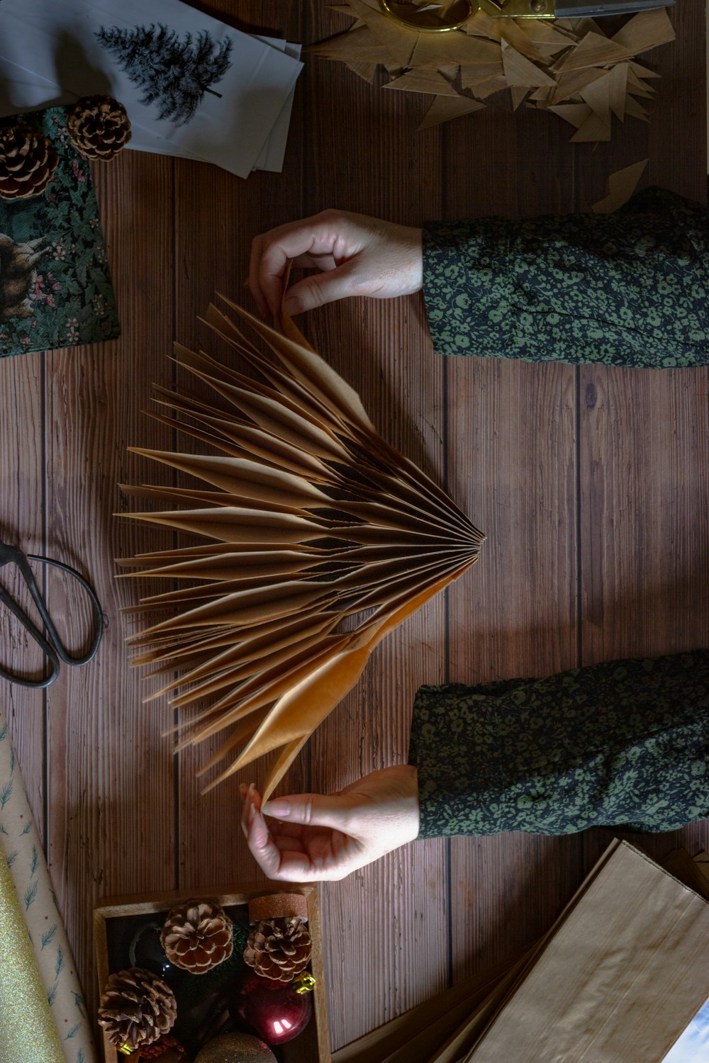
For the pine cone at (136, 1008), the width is 5.8 centimetres.
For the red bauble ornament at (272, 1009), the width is 5.9 centimetres.
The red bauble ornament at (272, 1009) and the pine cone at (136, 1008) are 10.4 centimetres apart.
